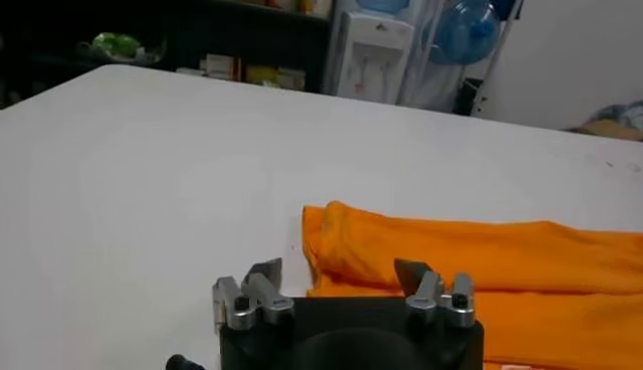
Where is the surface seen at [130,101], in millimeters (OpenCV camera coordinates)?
(-262, -117, 441)

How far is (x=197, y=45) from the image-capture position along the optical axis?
1737 millimetres

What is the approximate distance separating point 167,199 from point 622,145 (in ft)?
2.778

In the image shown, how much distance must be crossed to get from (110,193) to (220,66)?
160.0 centimetres

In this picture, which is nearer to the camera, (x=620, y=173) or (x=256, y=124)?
(x=256, y=124)

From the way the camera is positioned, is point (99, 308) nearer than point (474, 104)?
Yes

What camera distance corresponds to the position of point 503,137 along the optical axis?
1.901 feet

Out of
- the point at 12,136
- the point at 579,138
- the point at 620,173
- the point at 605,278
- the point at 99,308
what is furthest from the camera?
the point at 579,138

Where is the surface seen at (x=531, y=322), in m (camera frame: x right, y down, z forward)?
(0.144, 0.093, 0.226)

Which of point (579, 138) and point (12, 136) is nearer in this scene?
point (12, 136)

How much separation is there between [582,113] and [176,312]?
2.627m

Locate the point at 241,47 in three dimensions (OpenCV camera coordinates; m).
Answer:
(-0.443, -0.748, 1.755)

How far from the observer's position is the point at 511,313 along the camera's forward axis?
0.231 m

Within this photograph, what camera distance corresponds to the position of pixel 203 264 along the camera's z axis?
0.740 feet

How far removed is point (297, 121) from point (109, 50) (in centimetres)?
150.0

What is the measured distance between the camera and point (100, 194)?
0.269m

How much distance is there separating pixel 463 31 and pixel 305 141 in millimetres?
1324

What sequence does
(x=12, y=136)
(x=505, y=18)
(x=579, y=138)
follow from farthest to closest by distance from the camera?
(x=505, y=18), (x=579, y=138), (x=12, y=136)

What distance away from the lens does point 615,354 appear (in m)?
0.214

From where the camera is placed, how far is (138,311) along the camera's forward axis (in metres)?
0.189

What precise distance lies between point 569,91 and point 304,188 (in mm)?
2344

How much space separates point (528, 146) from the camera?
0.565 metres

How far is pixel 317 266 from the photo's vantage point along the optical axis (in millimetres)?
241
